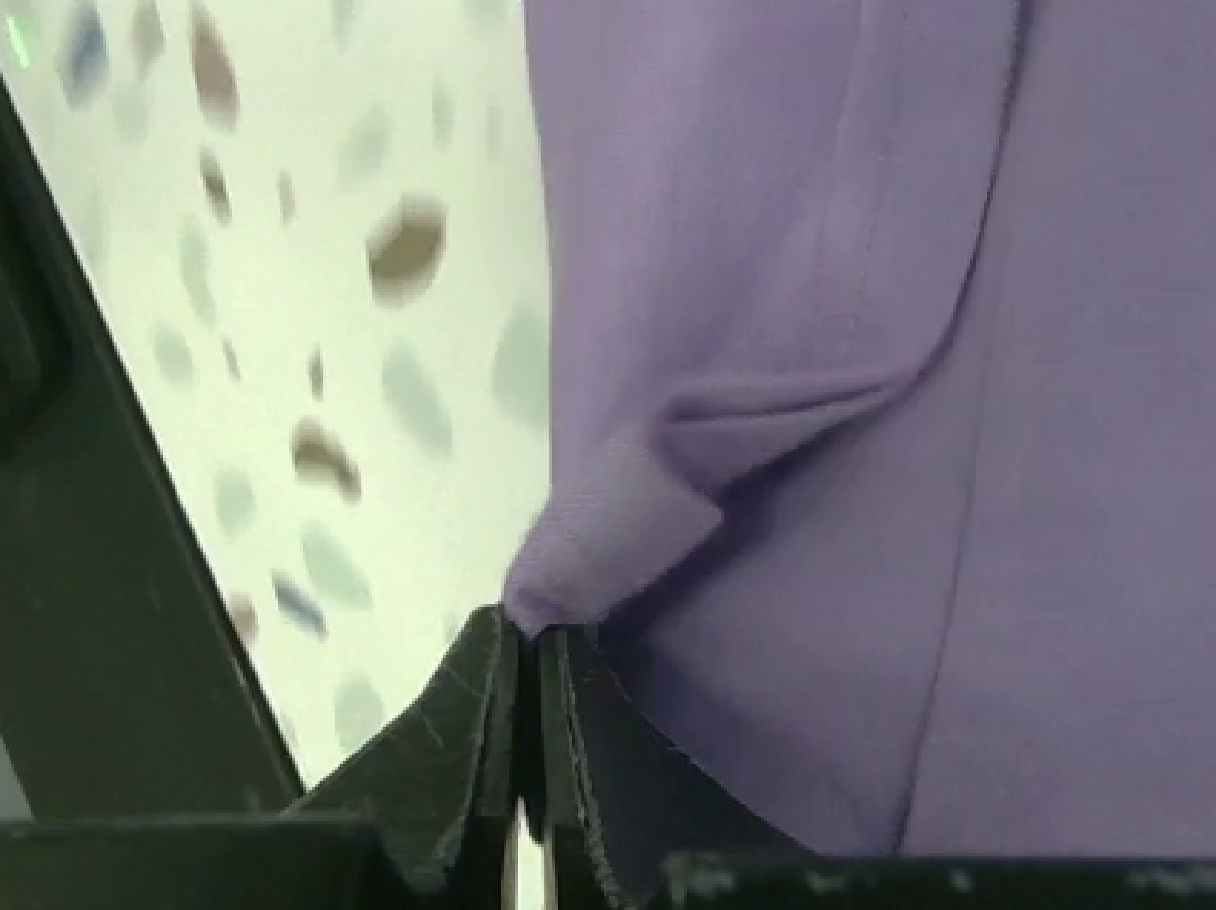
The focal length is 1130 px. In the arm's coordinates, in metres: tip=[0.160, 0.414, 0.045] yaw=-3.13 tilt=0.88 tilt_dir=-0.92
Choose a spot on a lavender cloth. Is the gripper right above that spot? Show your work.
Lavender cloth: at (991, 133)
Where the gripper would land: (625, 593)
Gap right in the image ≈ 0.045 m
Gap up in the image ≈ 0.064 m
Image right, in the arm's axes = (cos(yaw), sin(yaw)) = (cos(-3.13), sin(-3.13)) = (-1.000, -0.012)
Image up, in the arm's axes = (-sin(yaw), cos(yaw)) = (0.012, -1.000)
Move = gap right × image right + gap up × image up = 0.045 × (-1.000, -0.012) + 0.064 × (0.012, -1.000) = (-0.044, -0.065) m
New position = tip + move = (0.160, 0.414) + (-0.044, -0.065) = (0.116, 0.349) m
Length of the move = √((-0.044)² + (-0.065)²) = 0.078 m
Lined up (within 0.02 m)? 0.078 ≥ 0.02, so no
